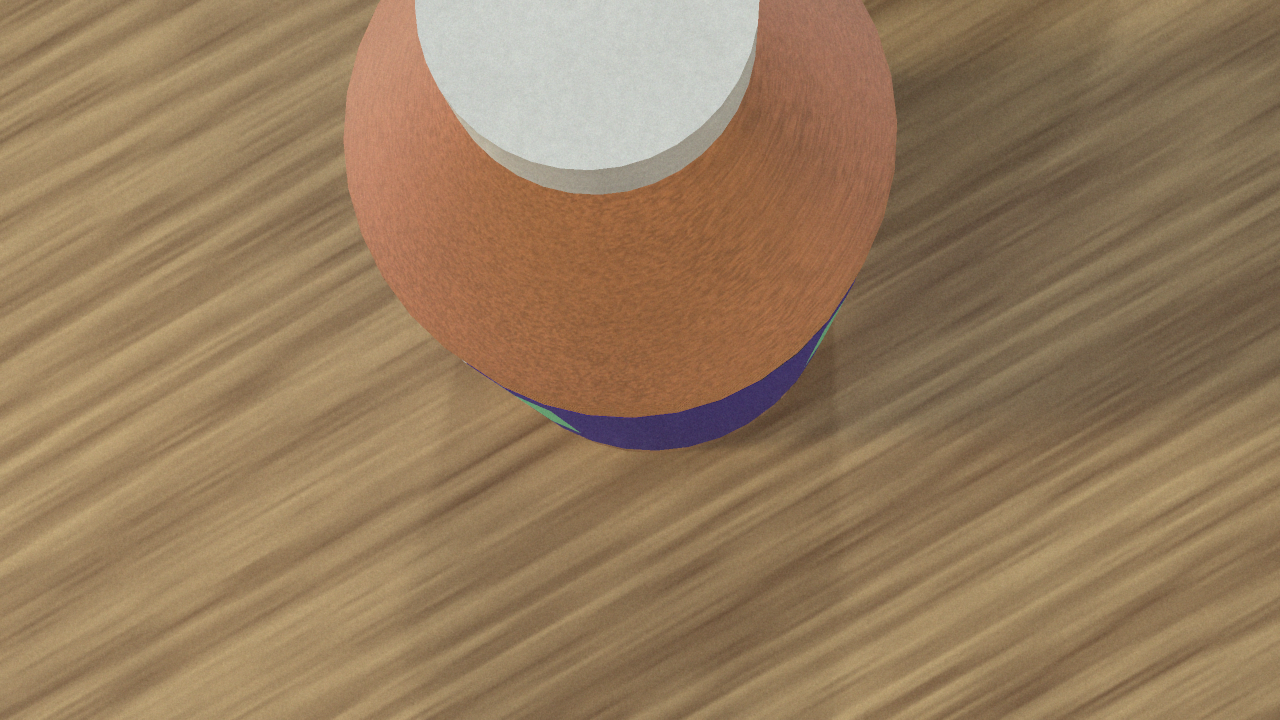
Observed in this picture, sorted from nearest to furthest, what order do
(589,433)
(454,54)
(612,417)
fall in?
(454,54) < (612,417) < (589,433)

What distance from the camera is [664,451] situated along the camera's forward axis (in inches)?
14.40

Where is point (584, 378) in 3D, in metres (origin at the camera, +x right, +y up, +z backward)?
(-0.006, -0.002, -0.230)

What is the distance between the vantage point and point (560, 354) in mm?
226

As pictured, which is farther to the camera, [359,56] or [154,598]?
[154,598]

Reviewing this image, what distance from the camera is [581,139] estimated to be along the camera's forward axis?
17.8 cm

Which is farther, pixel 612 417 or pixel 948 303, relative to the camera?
pixel 948 303

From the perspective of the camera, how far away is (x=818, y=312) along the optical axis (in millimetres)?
234

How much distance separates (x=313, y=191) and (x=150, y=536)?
6.9 centimetres

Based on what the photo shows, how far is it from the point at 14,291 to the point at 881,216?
0.202m

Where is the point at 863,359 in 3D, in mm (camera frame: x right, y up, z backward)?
(40, 0, -371)

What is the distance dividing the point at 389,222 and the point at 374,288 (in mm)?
148

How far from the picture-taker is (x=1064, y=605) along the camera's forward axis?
36.6cm

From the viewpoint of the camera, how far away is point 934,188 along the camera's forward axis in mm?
373

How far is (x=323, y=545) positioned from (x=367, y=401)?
2.7cm

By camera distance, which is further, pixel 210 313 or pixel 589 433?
pixel 210 313

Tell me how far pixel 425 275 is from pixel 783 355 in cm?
4.3

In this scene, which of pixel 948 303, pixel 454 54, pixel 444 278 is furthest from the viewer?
pixel 948 303

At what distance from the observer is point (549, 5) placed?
17.9cm

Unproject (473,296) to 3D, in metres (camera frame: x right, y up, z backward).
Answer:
(-0.018, 0.007, -0.224)

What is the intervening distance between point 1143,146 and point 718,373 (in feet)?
0.550

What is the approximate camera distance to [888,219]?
373 mm

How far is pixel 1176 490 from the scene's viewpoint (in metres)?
0.367
